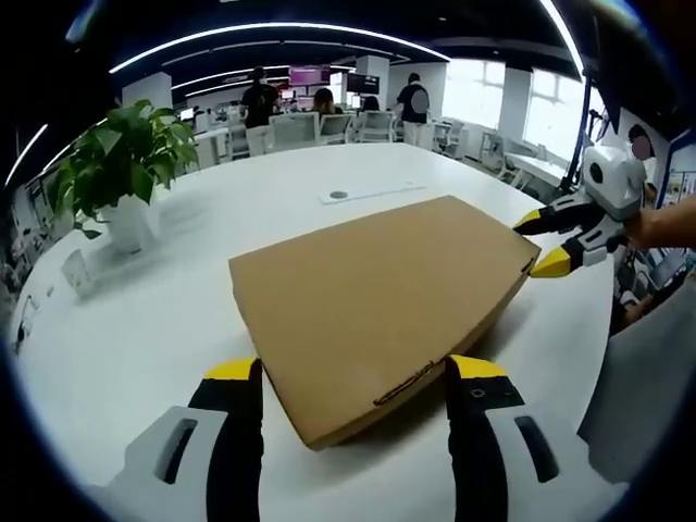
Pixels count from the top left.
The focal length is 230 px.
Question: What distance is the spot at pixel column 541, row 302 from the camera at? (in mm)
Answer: 263

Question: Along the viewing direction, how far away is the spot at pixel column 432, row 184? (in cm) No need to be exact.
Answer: 60

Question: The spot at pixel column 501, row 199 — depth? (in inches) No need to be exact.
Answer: 23

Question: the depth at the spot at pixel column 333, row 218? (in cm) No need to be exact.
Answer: 42

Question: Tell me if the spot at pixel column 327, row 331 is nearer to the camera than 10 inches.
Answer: Yes.

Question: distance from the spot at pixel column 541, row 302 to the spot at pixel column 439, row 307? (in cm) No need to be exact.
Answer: 26

